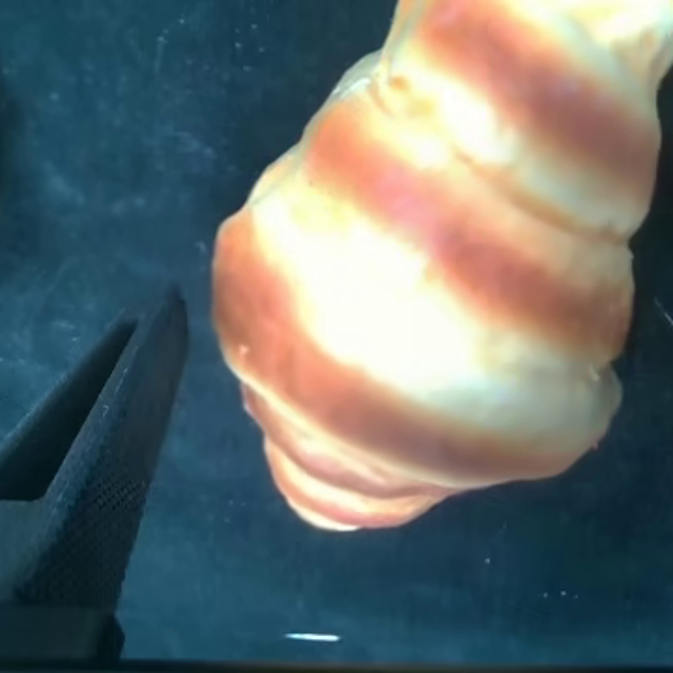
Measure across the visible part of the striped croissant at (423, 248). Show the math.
Real size ≈ 7.0 cm
Edge pixels: (238, 213), (632, 288)
Size in the image = √((632 - 238)² + (288 - 213)²) = 401 px
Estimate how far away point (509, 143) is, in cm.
8.4
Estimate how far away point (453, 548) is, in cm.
18.8
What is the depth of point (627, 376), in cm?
15.0
